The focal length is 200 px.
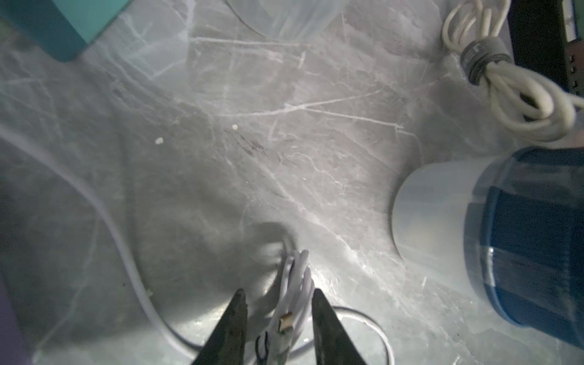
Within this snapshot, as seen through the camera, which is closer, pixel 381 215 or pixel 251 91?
pixel 251 91

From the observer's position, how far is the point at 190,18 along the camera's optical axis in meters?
0.109

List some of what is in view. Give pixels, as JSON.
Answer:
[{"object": "coiled white cable", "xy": [295, 272]}]

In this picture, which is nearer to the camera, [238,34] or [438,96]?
[238,34]

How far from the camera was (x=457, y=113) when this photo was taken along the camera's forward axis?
180 mm

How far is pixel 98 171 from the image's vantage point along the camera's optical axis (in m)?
0.097

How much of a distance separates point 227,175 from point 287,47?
8.4 centimetres

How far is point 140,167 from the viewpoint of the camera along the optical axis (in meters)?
0.102

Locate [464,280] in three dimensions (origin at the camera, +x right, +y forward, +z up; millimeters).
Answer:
(102, 113, -50)

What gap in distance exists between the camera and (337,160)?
140mm

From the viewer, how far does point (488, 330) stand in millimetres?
200

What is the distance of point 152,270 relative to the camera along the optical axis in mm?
104

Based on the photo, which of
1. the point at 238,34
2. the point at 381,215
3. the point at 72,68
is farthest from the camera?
the point at 381,215

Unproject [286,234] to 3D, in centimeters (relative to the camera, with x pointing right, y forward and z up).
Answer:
(0.2, 12.8, -3.0)

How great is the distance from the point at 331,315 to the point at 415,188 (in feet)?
0.351

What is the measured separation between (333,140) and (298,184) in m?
0.038

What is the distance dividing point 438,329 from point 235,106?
236 mm

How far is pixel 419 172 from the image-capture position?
14.7cm
